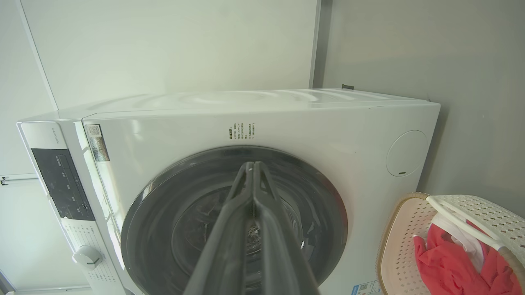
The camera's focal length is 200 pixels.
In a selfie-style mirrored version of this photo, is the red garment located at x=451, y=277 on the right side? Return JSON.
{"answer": "no"}
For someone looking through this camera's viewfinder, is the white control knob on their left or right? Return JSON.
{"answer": "left"}
